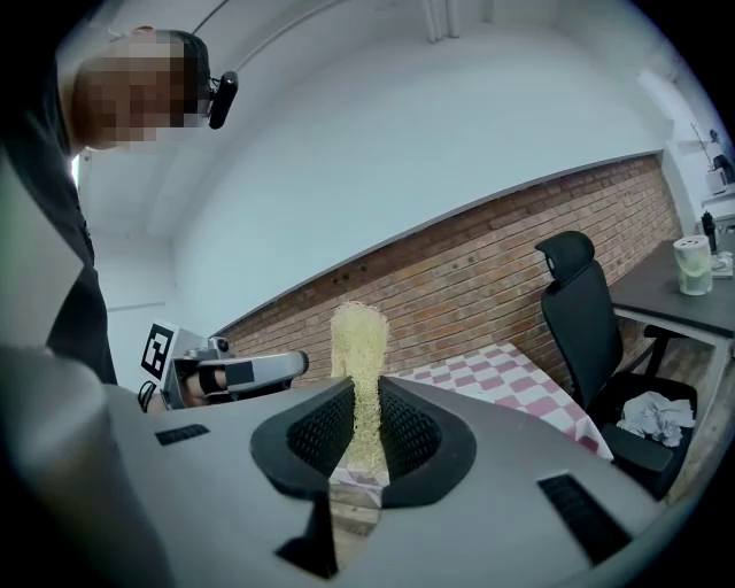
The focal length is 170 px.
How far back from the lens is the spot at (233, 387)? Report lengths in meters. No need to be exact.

0.12 m

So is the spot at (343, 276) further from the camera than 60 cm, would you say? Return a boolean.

true

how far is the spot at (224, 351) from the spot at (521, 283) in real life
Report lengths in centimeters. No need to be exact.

110 cm

